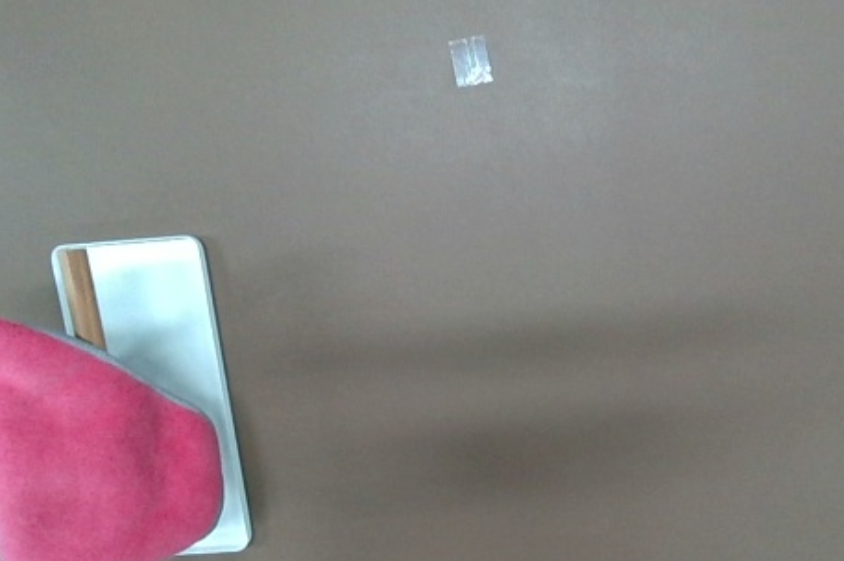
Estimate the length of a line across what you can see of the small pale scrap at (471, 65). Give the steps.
True size ≈ 3.2 cm
Endpoints: (466, 36), (475, 85)
Apparent size = √((475 - 466)² + (85 - 36)²) = 50 px
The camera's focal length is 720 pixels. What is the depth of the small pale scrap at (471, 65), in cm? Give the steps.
Depth = focal length · true size / apparent size = 720 · 3.2 / 50 = 46.1 cm
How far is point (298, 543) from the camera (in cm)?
54.2
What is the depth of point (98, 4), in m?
0.466
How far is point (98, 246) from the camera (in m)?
0.492
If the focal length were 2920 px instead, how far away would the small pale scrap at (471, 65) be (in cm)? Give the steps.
Depth = focal length · true size / apparent size = 2920 · 3.2 / 50 = 186.9 cm
